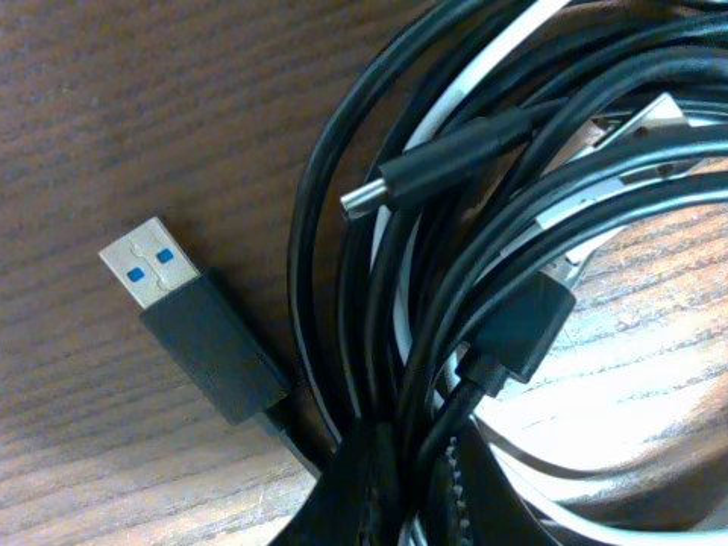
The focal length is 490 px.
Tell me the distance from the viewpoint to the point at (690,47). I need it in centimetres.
Depth: 7.2 centimetres.
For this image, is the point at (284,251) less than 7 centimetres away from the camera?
no
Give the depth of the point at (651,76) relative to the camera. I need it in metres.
I'd estimate 0.072 metres.
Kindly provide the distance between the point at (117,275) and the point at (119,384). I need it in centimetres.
My estimate is 2.4 centimetres.
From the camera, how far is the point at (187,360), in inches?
Approximately 3.7 inches.
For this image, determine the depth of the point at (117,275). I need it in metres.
0.095 metres or so.
